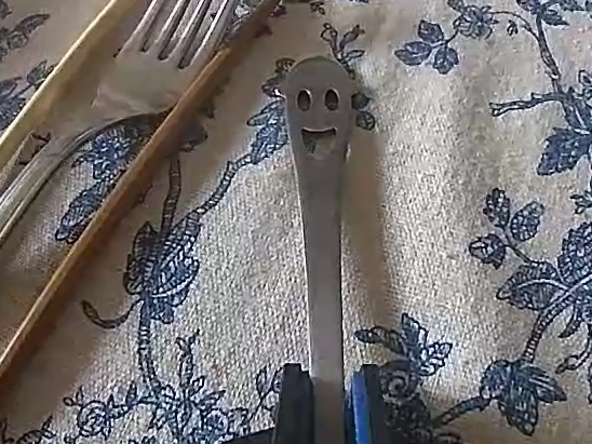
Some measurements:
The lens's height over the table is 130 mm.
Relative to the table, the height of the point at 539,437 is 0 mm.
